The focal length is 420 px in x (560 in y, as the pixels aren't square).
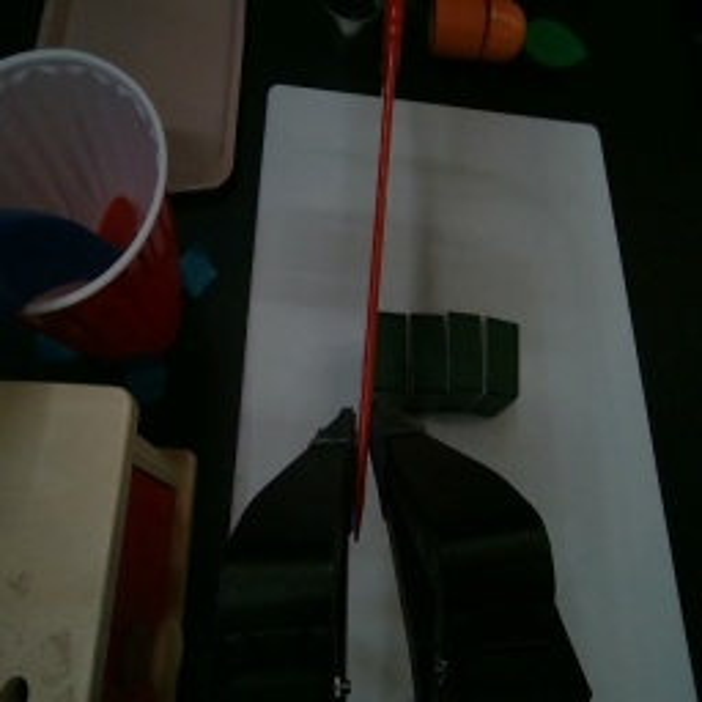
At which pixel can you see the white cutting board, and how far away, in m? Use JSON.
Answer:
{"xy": [547, 470], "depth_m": 0.265}

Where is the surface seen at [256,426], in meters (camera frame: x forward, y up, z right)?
(0.264, -0.035, -0.060)

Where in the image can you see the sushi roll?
(448, 360)

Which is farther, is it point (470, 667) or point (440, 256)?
point (440, 256)

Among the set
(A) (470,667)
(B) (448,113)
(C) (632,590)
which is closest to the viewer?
(A) (470,667)

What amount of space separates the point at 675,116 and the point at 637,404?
22.5cm

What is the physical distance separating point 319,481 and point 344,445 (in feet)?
0.063

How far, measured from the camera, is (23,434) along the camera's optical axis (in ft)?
0.562

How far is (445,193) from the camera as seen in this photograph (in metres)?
0.328

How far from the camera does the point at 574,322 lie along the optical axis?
0.303m

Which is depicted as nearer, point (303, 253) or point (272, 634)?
point (272, 634)

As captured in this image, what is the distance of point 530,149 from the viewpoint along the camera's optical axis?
1.137 feet

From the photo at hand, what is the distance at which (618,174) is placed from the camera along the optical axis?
34.9 cm

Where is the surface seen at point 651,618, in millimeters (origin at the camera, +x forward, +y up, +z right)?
(246, -117, 175)

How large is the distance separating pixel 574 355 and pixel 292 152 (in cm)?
23.7

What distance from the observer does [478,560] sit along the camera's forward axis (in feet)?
0.232

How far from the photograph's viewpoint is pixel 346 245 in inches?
12.13

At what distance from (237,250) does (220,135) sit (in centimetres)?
7.5

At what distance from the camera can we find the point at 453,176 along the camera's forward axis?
1.094 feet
